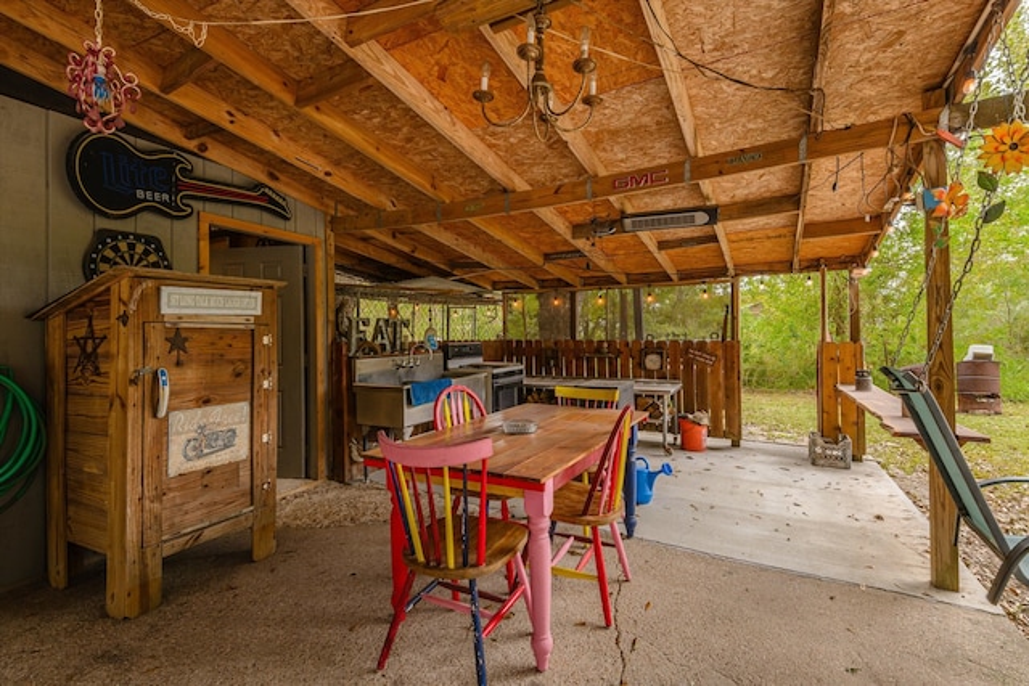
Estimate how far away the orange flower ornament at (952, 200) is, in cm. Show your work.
Opposite edges: (953, 181), (953, 218)
True size: about 18.4 cm
Size in pixels = 218 - 181 = 37 px
Focal length: about 470 px
Distance from the camera = focal length * true size / size in pixels = 470 * 18.4 / 37 = 233.7 cm
